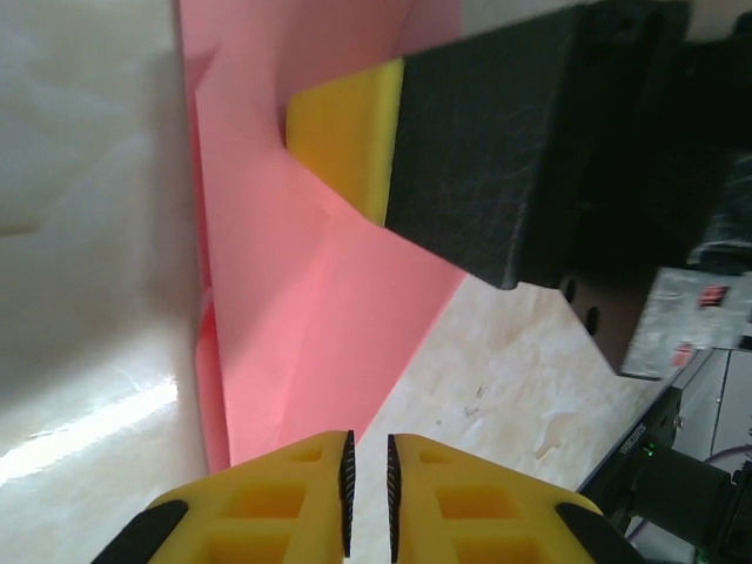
Is the target, the thin salmon-pink paper sheet at 322,304, left or right of where the fingers are?
Left.
From the fingertips, how far forward (along the gripper axis) is the thin salmon-pink paper sheet at 322,304?
Approx. 6.0 cm.
